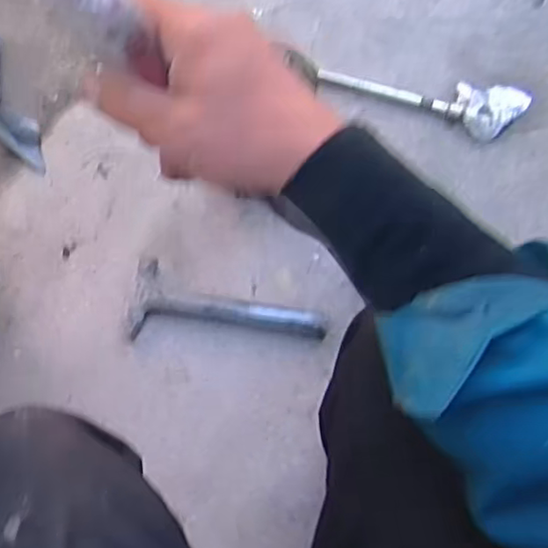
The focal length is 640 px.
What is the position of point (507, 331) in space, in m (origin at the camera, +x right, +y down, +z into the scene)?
(0.107, 0.027, 0.309)

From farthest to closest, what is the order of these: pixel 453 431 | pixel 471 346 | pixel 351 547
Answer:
pixel 351 547, pixel 453 431, pixel 471 346

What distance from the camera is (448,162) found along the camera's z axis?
3.289 ft

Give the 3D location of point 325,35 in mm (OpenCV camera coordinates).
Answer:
(80, -393, 1105)

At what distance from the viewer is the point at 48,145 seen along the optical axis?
1.020m

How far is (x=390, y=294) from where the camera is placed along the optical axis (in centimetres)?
33.9

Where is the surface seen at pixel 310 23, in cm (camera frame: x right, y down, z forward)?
(5.6, -41.6, 111.0)

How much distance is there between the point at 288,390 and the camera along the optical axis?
88.7cm

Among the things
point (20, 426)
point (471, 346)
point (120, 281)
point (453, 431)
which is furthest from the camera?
point (120, 281)

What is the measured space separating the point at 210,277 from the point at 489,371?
0.682m

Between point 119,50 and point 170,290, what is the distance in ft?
2.045

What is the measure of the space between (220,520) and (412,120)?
2.159 ft

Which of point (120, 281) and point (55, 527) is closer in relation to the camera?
point (55, 527)

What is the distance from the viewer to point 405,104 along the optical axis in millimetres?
1037

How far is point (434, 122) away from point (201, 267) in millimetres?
421

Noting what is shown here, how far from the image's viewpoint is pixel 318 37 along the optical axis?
1104 millimetres

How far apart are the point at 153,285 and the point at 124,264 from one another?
6.3cm

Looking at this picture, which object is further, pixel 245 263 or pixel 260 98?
pixel 245 263

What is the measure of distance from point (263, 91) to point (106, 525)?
0.364 meters

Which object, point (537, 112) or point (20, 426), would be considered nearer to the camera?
point (20, 426)

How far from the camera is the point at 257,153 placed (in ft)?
1.092

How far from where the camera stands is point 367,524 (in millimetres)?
437

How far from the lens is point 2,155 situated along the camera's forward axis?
39.76 inches
